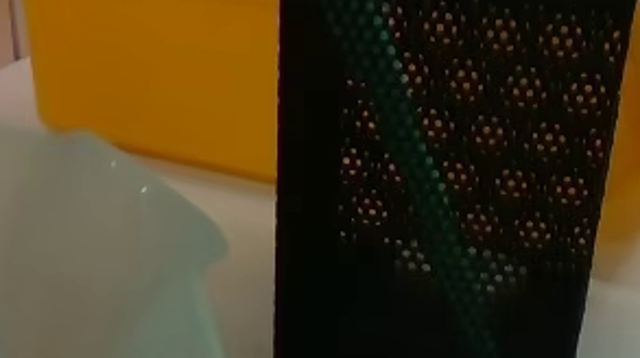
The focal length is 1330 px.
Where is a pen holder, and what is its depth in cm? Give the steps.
Pixel: (457, 40)
Edge pixels: (279, 128), (608, 160)
Apparent size = √((608 - 279)² + (160 - 128)²) = 331 px
Physical size ≈ 7.0 cm
Depth = focal length · physical size / apparent size = 1330 · 7.0 / 331 = 28.1 cm
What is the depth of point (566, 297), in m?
0.296
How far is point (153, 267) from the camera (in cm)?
27.7
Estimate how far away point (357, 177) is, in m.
0.291
